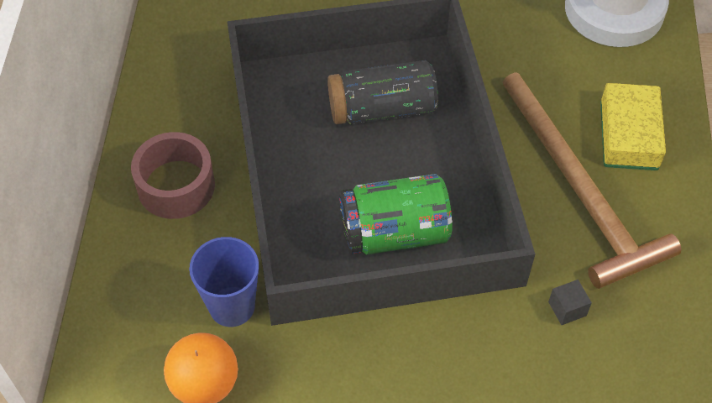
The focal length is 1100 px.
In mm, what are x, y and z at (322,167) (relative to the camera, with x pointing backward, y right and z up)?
(-1365, -41, 42)

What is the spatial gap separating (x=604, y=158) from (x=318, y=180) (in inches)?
14.11

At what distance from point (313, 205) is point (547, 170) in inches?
11.66

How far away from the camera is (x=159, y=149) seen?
4.405 feet

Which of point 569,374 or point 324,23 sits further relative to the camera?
point 324,23

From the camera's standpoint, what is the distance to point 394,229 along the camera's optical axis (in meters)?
1.241

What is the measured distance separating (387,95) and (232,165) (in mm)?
212

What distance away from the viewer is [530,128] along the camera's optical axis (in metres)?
1.403

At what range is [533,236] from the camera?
131.6 cm

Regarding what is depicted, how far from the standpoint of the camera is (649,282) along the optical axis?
1.282 meters

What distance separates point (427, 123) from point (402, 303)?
26.2 centimetres

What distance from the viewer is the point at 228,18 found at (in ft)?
4.929

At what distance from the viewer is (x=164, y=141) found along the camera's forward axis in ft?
4.380

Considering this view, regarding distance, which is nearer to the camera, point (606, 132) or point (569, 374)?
point (569, 374)

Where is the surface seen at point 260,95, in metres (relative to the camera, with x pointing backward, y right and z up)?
(-1.427, -0.124, 0.138)

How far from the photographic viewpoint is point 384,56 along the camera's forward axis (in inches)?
57.59

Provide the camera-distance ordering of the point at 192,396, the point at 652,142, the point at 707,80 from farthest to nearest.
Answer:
1. the point at 707,80
2. the point at 652,142
3. the point at 192,396
